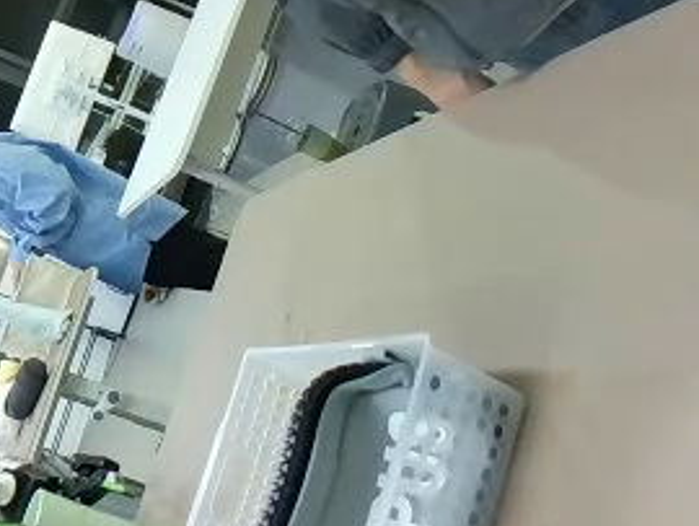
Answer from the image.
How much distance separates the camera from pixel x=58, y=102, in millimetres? 5995
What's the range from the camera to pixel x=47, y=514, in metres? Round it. 0.90
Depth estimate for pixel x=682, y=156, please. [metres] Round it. 0.49
